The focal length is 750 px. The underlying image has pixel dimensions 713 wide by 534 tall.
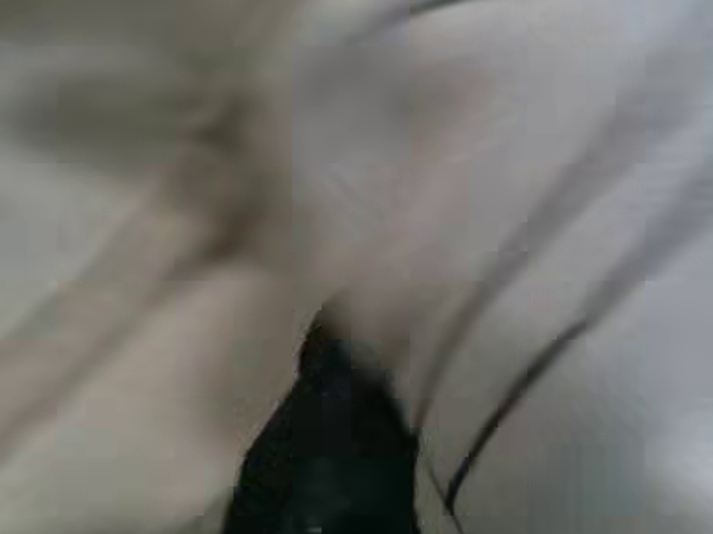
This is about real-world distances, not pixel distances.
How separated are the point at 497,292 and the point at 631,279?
0.45 inches

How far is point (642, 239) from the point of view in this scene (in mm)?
62

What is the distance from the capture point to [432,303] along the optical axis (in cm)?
6.9

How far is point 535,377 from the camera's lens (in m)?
0.066

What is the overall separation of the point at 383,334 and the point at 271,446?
1.5 centimetres

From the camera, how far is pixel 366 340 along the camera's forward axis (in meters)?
0.074

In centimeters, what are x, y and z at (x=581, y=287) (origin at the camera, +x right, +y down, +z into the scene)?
(1.9, 0.2, 6.2)

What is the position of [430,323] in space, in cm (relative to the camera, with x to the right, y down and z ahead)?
(0.7, 0.5, 7.0)

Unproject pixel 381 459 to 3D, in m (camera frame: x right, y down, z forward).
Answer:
(0.002, 0.017, 0.067)

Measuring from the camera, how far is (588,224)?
6.3 centimetres

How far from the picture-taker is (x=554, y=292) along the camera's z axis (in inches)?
2.46

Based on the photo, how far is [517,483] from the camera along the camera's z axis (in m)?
0.068

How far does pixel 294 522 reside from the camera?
0.213 feet

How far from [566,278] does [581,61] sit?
0.019 m

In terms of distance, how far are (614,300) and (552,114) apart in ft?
0.056

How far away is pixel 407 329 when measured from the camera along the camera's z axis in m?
0.072
